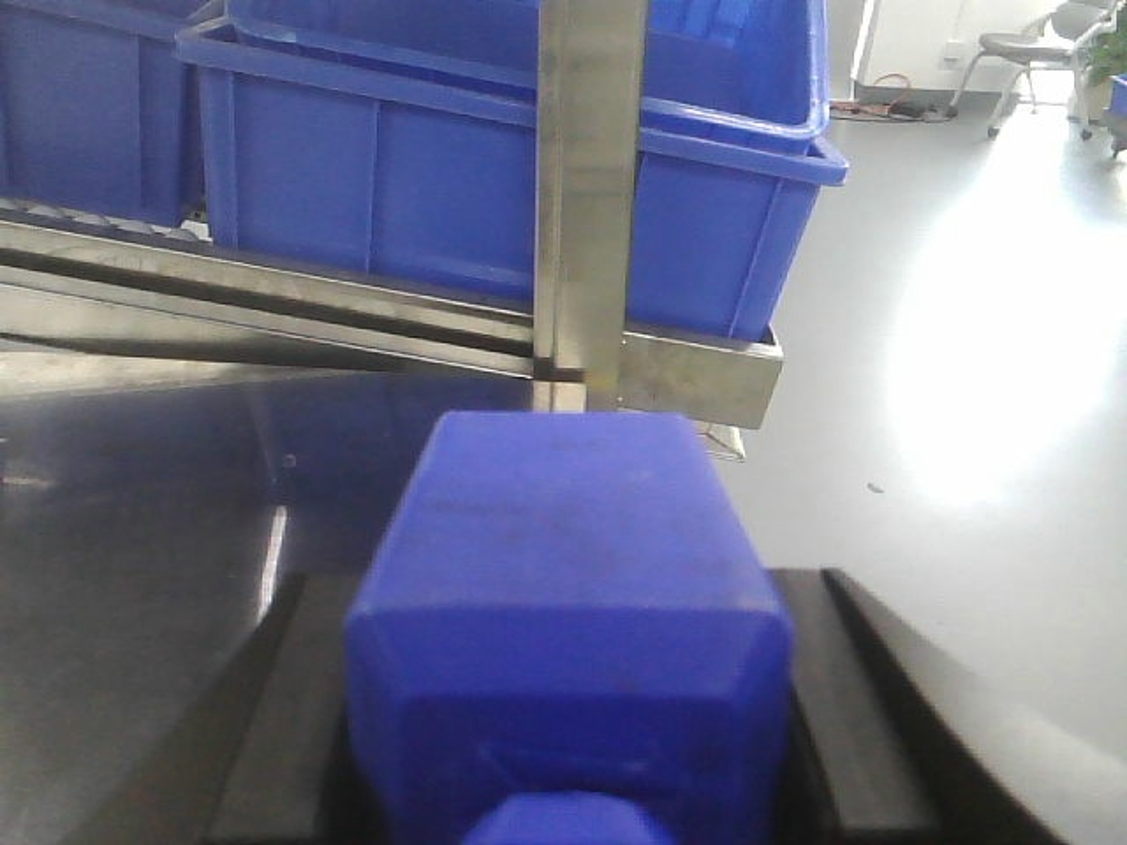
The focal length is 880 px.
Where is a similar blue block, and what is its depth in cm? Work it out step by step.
Position in the image: (569, 625)
Endpoints: (347, 629), (789, 629)
Size in the image = 789 - 347 = 442 px
Actual size ≈ 3.9 cm
Depth = focal length * actual size / size in the image = 880 * 3.9 / 442 = 7.8 cm
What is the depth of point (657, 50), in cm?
86.5
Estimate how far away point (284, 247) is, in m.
0.652
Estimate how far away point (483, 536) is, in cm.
9.1
